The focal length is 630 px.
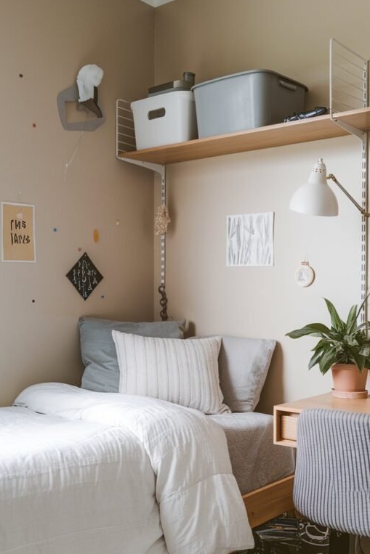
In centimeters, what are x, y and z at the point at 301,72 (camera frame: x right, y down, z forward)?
(54, -94, 295)

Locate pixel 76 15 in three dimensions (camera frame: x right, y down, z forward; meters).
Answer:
(-0.52, -1.26, 3.14)

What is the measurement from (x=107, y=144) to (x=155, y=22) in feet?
2.63

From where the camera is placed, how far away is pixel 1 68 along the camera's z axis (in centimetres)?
281

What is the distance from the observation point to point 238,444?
7.97ft

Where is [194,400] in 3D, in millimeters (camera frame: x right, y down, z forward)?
(40, 527, 2677)

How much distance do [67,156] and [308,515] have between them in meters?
1.98

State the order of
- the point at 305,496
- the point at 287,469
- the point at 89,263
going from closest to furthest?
the point at 305,496, the point at 287,469, the point at 89,263

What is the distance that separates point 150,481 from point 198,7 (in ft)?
8.10

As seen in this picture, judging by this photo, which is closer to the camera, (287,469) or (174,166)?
(287,469)

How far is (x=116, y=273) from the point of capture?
3308mm

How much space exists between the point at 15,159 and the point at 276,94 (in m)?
1.18

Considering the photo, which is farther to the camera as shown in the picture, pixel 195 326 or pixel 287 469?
pixel 195 326

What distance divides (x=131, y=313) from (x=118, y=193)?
2.08ft

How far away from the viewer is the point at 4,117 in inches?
111

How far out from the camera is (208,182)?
3287 mm

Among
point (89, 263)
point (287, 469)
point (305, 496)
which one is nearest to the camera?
point (305, 496)

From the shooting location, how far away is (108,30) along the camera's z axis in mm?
3294

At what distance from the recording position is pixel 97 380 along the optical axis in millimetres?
2903

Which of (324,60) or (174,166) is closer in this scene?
(324,60)

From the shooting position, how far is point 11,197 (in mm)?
2835

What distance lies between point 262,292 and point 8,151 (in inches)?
52.4

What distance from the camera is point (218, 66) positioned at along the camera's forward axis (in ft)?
10.7
